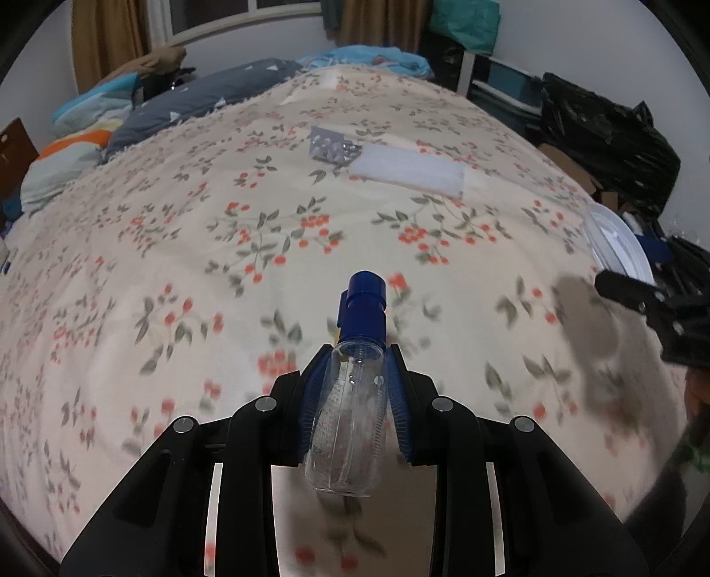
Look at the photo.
How much distance separates the camera from the spot at (479, 379)? No need to be exact. -> ~16cm.
The spot at (136, 282) and the spot at (429, 92): which of them is farther from the lens? -> The spot at (429, 92).
Distance of the spot at (421, 492) from camera < 9.6cm? Write 1 for yes and 0 for no. -> 0
distance from camera to the spot at (342, 329)? No need to be exact. -> ~12cm.
Between the spot at (478, 84) and the spot at (314, 179), which is nearer the lens? -> The spot at (314, 179).
